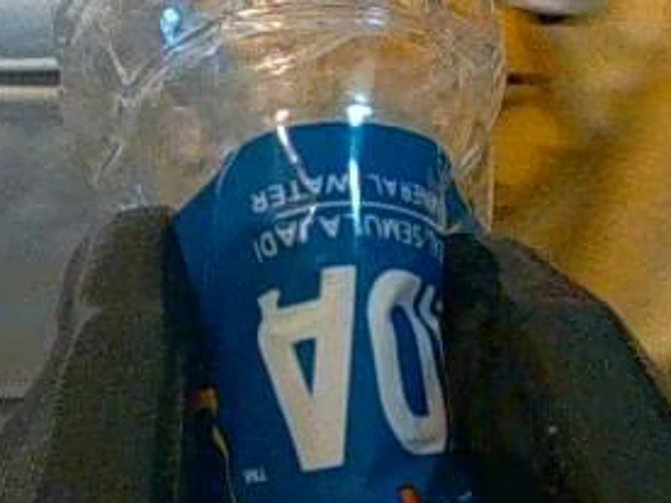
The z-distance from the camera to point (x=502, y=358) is 0.075m.
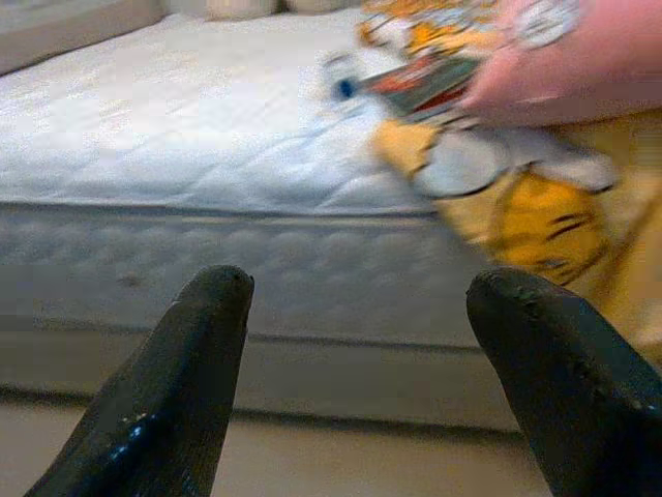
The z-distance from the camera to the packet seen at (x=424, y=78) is 0.562m.
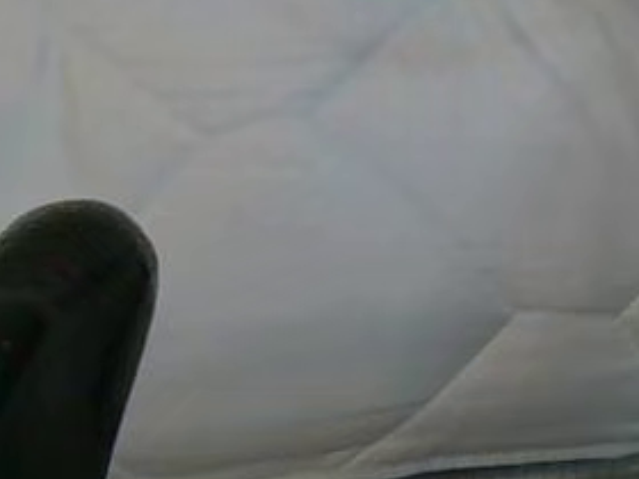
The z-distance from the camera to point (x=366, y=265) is 0.276m.
